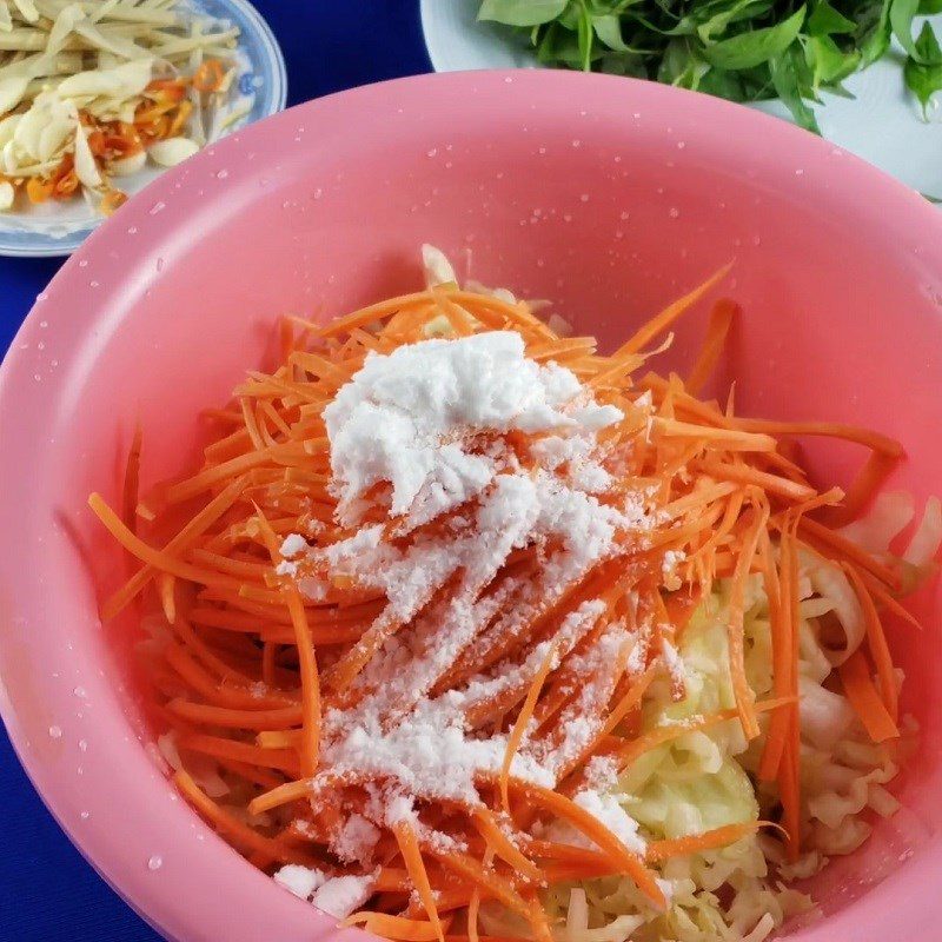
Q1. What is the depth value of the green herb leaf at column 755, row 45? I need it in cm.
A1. 48.9 cm

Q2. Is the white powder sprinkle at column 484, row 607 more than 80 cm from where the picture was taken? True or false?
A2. False

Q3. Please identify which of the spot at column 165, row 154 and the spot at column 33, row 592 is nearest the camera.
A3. The spot at column 33, row 592

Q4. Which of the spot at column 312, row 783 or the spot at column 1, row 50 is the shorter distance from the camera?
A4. The spot at column 312, row 783

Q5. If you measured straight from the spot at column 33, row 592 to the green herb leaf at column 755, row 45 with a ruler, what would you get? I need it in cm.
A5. 27.9 cm

